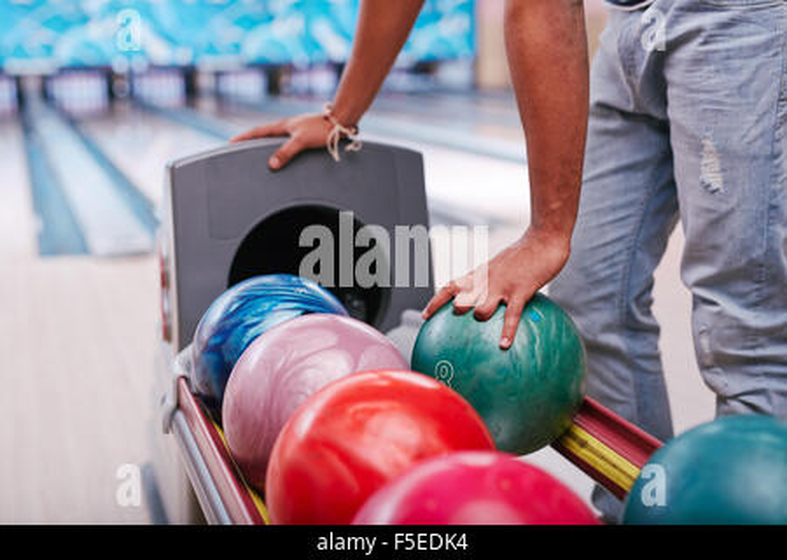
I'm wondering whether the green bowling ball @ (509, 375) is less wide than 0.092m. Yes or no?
No
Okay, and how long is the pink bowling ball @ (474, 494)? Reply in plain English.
In the real world, the longest dimension of the pink bowling ball @ (474, 494) is about 0.19m.
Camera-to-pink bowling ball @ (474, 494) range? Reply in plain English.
The depth of the pink bowling ball @ (474, 494) is 1.19m.
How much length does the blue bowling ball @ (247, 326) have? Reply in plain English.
End to end, the blue bowling ball @ (247, 326) spans about 0.19m.
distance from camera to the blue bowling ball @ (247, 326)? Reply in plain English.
The range from the camera to the blue bowling ball @ (247, 326) is 1.70m.
